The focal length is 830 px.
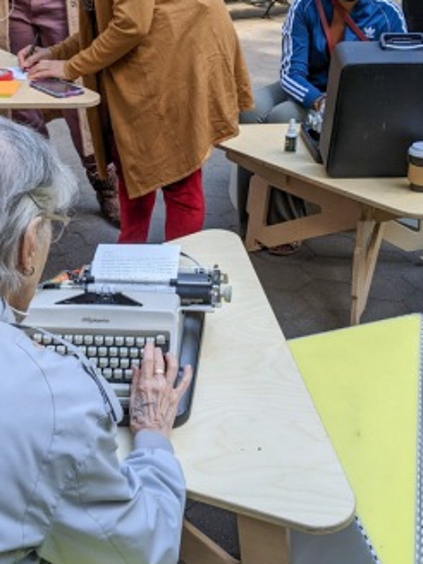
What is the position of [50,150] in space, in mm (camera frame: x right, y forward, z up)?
(-258, 1319, 211)

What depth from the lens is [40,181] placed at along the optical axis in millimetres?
1200

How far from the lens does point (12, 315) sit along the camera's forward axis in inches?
47.6

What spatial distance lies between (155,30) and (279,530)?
1.55m

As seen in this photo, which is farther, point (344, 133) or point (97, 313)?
point (344, 133)

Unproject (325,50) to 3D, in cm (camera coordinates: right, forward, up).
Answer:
(48, 349, 98)

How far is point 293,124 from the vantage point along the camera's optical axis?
3.07 m

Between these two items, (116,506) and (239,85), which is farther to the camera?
(239,85)

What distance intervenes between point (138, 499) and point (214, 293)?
608 mm

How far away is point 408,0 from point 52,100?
191cm

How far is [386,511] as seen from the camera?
1.70m

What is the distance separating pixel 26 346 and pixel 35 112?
2610 millimetres

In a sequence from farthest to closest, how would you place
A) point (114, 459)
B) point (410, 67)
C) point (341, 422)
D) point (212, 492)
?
point (410, 67) > point (341, 422) > point (212, 492) > point (114, 459)

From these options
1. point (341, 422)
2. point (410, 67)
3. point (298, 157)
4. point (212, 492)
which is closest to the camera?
point (212, 492)

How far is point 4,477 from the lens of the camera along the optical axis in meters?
0.98

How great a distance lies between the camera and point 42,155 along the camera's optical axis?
4.06ft

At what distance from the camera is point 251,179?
11.3ft

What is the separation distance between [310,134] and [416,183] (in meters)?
0.55

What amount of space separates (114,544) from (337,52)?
74.2 inches

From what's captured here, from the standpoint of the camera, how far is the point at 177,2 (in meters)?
2.54

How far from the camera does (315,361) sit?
6.86ft

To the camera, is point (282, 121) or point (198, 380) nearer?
point (198, 380)

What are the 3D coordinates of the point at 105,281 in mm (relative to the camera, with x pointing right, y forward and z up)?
(-216, 1696, 2)
